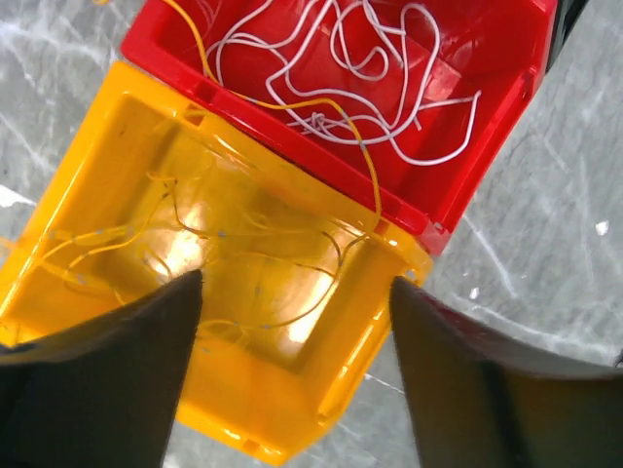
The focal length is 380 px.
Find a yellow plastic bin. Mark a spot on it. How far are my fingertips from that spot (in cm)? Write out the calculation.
Where the fingertips would meet: pixel (295, 282), depth: about 14.9 cm
Yellow plastic bin: pixel (161, 192), depth: about 22.1 cm
Ahead = object depth - fingertip depth = 22.1 - 14.9 = 7.2 cm
Right of the fingertips: about -8.1 cm
Down from the fingertips: about -4.3 cm
Straight-line distance = sqrt(ahead^2 + right^2 + down^2) = sqrt(7.2^2 + (-8.1)^2 + (-4.3)^2) = 11.7 cm
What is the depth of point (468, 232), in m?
0.255
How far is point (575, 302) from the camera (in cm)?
27.5
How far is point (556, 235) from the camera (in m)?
0.265
